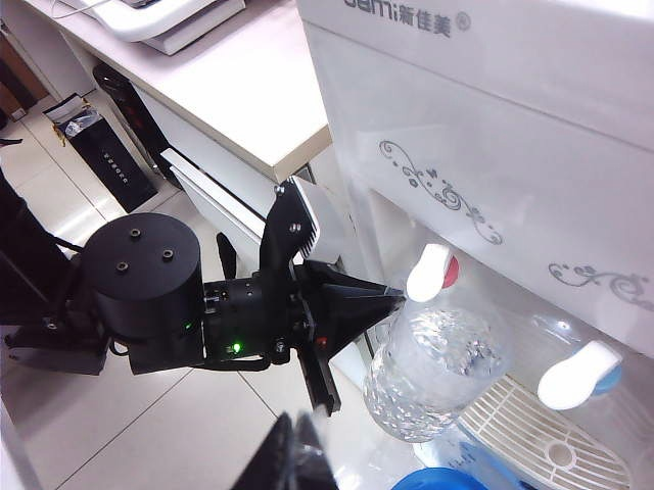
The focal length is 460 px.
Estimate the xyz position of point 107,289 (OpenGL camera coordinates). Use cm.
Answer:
(-11.8, -2.4, -24.5)

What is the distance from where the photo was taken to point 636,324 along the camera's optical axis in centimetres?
19.8

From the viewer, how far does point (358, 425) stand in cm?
107.6

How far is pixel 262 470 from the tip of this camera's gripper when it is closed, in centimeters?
1.7

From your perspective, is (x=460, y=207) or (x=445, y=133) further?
(x=460, y=207)

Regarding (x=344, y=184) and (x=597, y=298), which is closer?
(x=597, y=298)

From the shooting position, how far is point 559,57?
0.148 meters

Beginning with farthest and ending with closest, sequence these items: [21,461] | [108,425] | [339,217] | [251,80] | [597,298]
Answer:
1. [108,425]
2. [251,80]
3. [21,461]
4. [339,217]
5. [597,298]

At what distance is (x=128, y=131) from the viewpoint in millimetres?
1712

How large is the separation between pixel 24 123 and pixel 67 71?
1.236 feet

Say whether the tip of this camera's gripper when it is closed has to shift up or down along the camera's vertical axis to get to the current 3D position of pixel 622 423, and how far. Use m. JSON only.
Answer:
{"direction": "down", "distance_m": 0.094}

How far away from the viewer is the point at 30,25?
80.71 inches

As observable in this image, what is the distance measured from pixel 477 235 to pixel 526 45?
0.110m

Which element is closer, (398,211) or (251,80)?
(398,211)

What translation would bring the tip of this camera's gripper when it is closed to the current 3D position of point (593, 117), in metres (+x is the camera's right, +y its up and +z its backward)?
(0.094, 0.078, -0.057)

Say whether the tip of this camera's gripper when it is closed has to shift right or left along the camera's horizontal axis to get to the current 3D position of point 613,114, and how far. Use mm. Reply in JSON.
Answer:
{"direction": "right", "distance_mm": 97}

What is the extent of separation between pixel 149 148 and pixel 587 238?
5.307 ft

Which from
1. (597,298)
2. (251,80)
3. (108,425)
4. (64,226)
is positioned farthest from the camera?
(64,226)

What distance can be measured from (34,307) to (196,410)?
41.27 inches

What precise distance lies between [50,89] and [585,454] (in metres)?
2.611

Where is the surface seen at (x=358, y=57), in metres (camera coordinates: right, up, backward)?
(0.012, 0.091, -0.228)

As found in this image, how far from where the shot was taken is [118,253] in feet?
0.850

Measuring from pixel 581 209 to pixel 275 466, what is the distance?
0.154 m

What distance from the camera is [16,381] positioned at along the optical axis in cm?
139.8

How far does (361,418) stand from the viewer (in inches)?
42.62

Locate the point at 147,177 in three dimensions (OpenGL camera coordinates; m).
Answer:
(-0.739, 0.265, -1.860)

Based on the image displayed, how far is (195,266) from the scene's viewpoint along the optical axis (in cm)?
26.4
